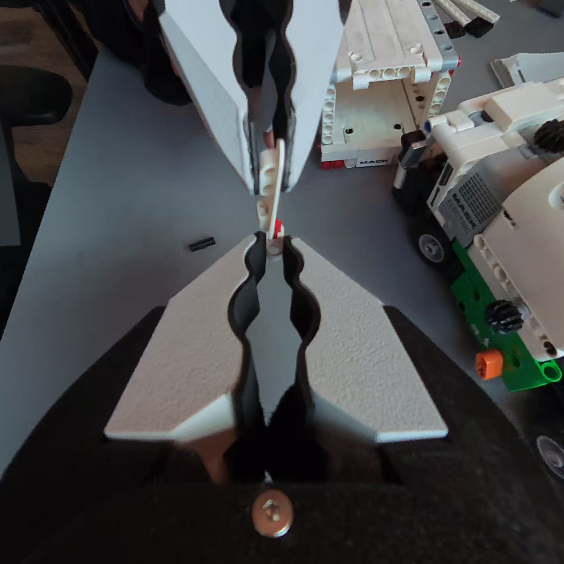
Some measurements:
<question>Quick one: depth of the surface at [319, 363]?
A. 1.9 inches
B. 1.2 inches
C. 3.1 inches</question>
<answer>C. 3.1 inches</answer>
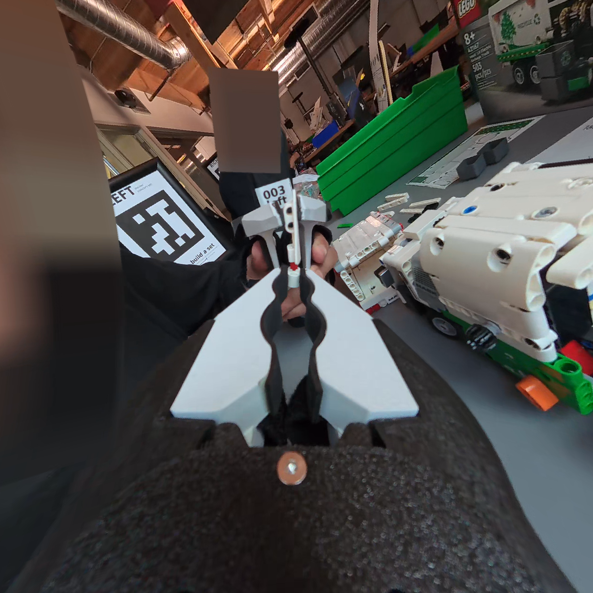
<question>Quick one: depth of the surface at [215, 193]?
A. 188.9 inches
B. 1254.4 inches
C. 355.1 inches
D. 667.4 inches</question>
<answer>A. 188.9 inches</answer>
